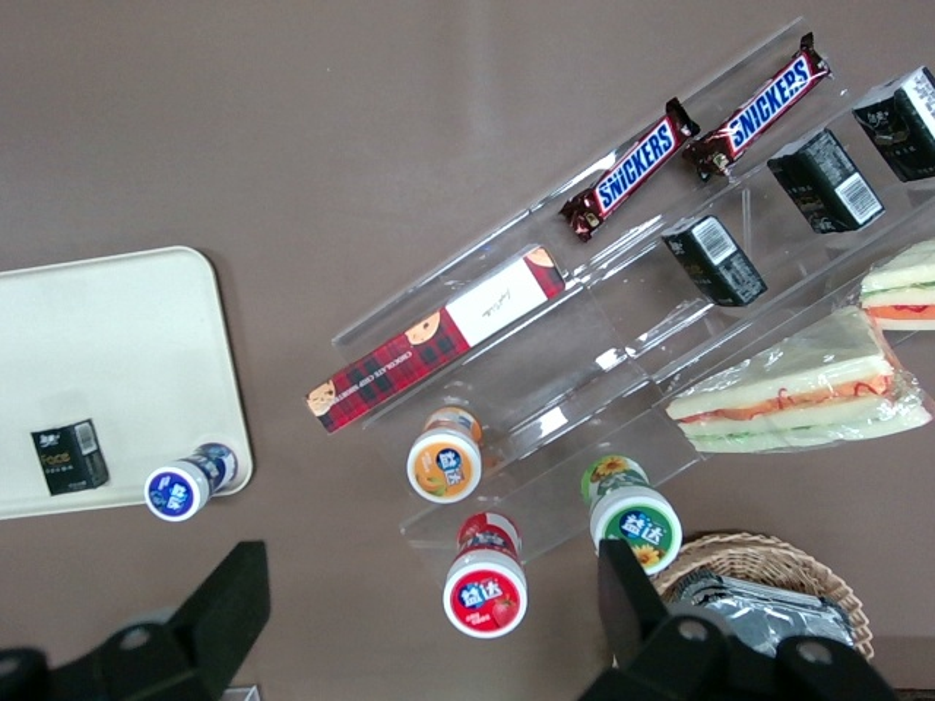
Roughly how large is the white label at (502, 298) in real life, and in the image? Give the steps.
Physical size ≈ 7.3 cm
Endpoints: (459, 326), (535, 278)
Apparent size = √((535 − 459)² + (326 − 278)²) = 90 px
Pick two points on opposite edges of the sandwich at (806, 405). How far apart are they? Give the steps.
Physical size ≈ 12.9 cm
Endpoints: (718, 452), (892, 360)
Apparent size = √((892 − 718)² + (452 − 360)²) = 197 px
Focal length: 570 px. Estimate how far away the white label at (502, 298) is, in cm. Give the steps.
Distance = focal length × physical size / apparent size = 570 × 7.3 / 90 = 46.2 cm
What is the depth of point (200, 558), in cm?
63.0
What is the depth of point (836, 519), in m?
0.579
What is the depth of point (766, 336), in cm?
41.4
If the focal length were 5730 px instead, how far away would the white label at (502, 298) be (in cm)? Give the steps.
Distance = focal length × physical size / apparent size = 5730 × 7.3 / 90 = 464.8 cm
